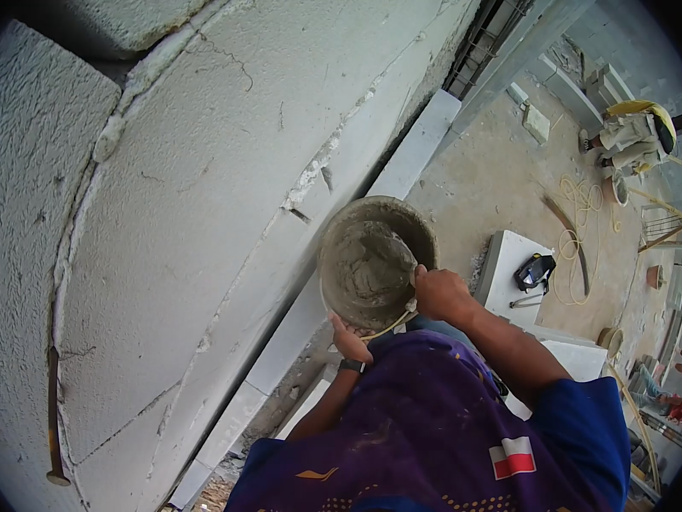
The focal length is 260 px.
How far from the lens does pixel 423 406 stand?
281 millimetres

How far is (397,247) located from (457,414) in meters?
0.386

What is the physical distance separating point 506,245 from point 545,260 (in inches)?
10.25

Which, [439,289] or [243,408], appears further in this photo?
[243,408]

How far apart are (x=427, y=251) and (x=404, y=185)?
0.867ft

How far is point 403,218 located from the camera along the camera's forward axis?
0.589 m

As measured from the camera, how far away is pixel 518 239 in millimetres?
1129

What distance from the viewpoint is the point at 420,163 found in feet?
2.425

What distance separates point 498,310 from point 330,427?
1.147 metres

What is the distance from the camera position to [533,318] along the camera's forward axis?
3.817ft

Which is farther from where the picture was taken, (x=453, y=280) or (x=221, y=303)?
(x=453, y=280)

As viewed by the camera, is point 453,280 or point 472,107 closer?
point 453,280

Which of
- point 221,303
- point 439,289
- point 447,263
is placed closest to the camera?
point 221,303

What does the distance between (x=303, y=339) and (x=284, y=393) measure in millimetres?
923

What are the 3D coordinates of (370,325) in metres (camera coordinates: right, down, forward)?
(0.065, 0.151, 0.553)

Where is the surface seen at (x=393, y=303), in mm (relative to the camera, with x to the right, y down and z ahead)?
(126, 114, 617)

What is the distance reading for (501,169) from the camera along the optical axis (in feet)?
4.357

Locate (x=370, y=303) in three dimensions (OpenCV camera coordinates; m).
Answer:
(0.072, 0.116, 0.635)

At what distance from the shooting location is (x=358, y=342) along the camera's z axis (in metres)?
0.520

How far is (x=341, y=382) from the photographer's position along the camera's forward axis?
47.4 cm

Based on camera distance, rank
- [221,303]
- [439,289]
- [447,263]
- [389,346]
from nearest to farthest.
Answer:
[221,303] < [439,289] < [389,346] < [447,263]

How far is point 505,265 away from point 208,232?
4.473 ft

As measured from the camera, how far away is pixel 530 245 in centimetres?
113.4
